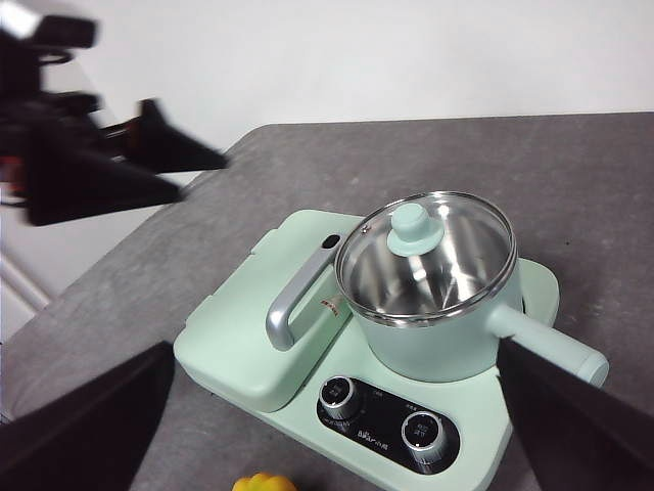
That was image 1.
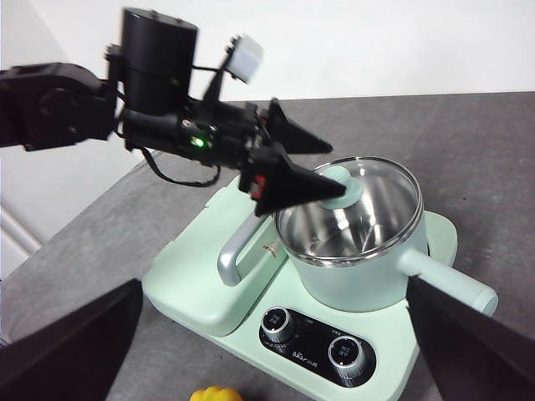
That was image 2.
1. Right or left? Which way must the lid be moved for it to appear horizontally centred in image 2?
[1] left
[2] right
1
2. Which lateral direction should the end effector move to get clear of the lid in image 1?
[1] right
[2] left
2
